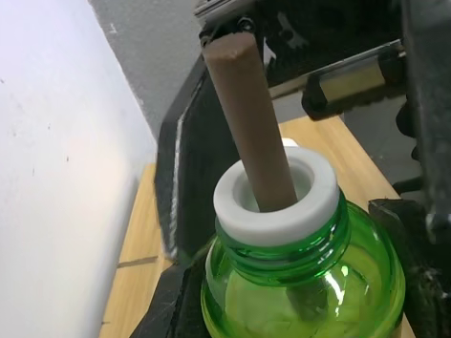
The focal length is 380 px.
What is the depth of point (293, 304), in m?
0.07
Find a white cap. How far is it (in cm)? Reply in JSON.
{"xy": [251, 227], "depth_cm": 6.2}
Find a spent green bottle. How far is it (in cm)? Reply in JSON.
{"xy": [304, 287], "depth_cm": 6.9}
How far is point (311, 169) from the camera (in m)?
0.07
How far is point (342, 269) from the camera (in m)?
0.07
